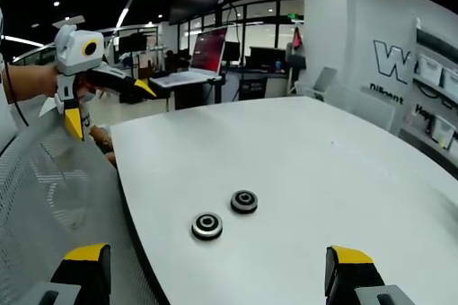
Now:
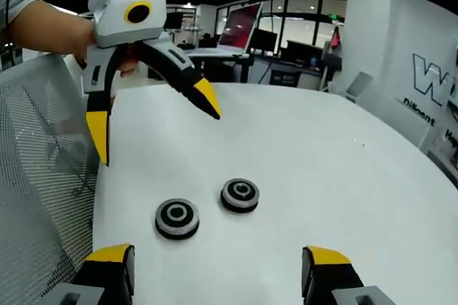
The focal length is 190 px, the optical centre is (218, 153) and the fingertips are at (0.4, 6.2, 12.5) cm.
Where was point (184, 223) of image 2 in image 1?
[213, 228]
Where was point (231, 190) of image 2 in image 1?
[237, 199]
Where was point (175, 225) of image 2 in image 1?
[206, 230]
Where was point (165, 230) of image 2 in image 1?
[199, 233]
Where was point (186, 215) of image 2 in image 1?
[213, 223]
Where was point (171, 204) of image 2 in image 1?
[202, 216]
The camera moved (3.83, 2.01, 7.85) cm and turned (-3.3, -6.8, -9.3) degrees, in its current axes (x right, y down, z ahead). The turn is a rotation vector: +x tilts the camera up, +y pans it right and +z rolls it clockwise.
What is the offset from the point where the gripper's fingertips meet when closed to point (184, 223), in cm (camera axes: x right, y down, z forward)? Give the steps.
Same point in image 1: (213, 228)
Lens distortion: small
Corrected for the turn = (213, 228) rotated by (3.3, 6.8, 9.3) degrees = (224, 216)
Parallax in x = 224 − 184 = 40 px
Pixels from centre = 224 − 218 = 6 px
Depth = (focal length × move right − pixels from centre × move ahead) / parallax = (190 × 3.83 − 6 × 7.85) / 40 = (727.7 − 47.1) / 40 = 680.6 / 40 = 17.0 cm
Right of the camera ≈ -3.2 cm
Down from the camera ≈ 6.7 cm
From the fingertips = (right, down, depth) − fingertips = (-3.2, 6.7, 17.0) − (0.4, 6.2, 12.5) = (-3.6, 0.5, 4.5) cm
Would the fingertips close on that exact spot? no
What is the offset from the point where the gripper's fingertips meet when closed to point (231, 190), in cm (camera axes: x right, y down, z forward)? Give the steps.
Same point in image 1: (237, 199)
Lens distortion: small
Corrected for the turn = (237, 199) rotated by (3.3, 6.8, 9.3) degrees = (253, 193)
Parallax in x = 253 − 231 = 22 px
Pixels from centre = 253 − 218 = 35 px
Depth = (focal length × move right − pixels from centre × move ahead) / parallax = (190 × 3.83 − 35 × 7.85) / 22 = (727.7 − 274.75) / 22 = 452.95 / 22 = 20.6 cm
Right of the camera = (x − centre x) × depth / focal length = (231 − 218) × 20.6 / 190 = 1.4 cm
Down from the camera = (y − centre y) × depth / focal length = (190 − 153) × 20.6 / 190 = 4.0 cm
From the fingertips = (right, down, depth) − fingertips = (1.4, 4.0, 20.6) − (0.4, 6.2, 12.5) = (1.0, -2.2, 8.1) cm
Would the fingertips close on that exact spot? no
